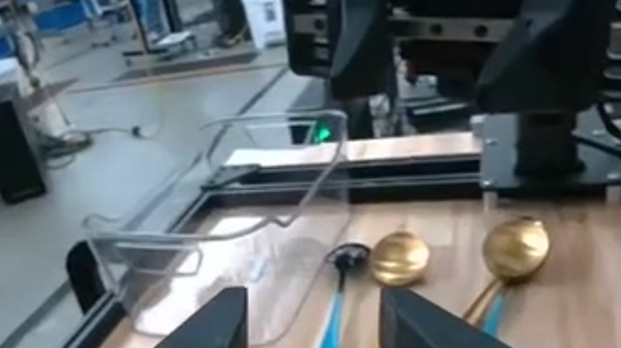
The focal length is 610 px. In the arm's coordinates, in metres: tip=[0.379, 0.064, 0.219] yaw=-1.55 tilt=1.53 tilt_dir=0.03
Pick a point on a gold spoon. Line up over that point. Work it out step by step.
Gold spoon: at (399, 258)
Spot straight below the gripper: below the image
Offset right in the image ≈ 0.066 m
Offset up in the image ≈ 0.374 m
Image right, in the arm's axes = (cos(yaw), sin(yaw)) = (cos(-1.55), sin(-1.55)) = (0.021, -1.000)
Image up, in the arm's axes = (-sin(yaw), cos(yaw)) = (1.000, 0.021)
Move = offset right × image right + offset up × image up = 0.066 × (0.021, -1.000) + 0.374 × (1.000, 0.021) = (0.375, -0.058) m
Target = tip + move = (0.379, 0.064) + (0.375, -0.058) = (0.754, 0.006) m
Distance to move = √(0.375² + (-0.058)²) = 0.379 m
Already lined up (within 0.02 m)? 0.379 ≥ 0.02, so no
